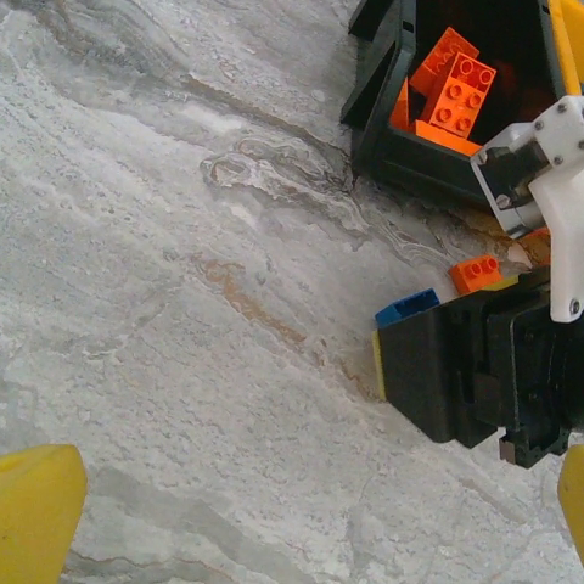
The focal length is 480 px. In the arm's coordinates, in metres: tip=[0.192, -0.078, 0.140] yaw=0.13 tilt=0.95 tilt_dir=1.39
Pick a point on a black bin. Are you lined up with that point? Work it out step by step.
Black bin: pixel (510, 31)
Where the gripper would land, going straight down: (199, 495)
Offset right in the picture ≈ 0.184 m
Offset up in the picture ≈ 0.318 m
Picture right, in the arm's axes = (cos(yaw), sin(yaw)) = (cos(0.13), sin(0.13)) = (0.992, 0.130)
Picture up, in the arm's axes = (-sin(yaw), cos(yaw)) = (-0.130, 0.992)
Move = offset right · picture right + offset up · picture up = 0.184 · (0.992, 0.130) + 0.318 · (-0.130, 0.992) = (0.141, 0.339) m
Goal = tip + move = (0.192, -0.078) + (0.141, 0.339) = (0.333, 0.261) m
Distance to move = √(0.141² + 0.339²) = 0.367 m
Lined up (within 0.02 m)? 0.367 ≥ 0.02, so no
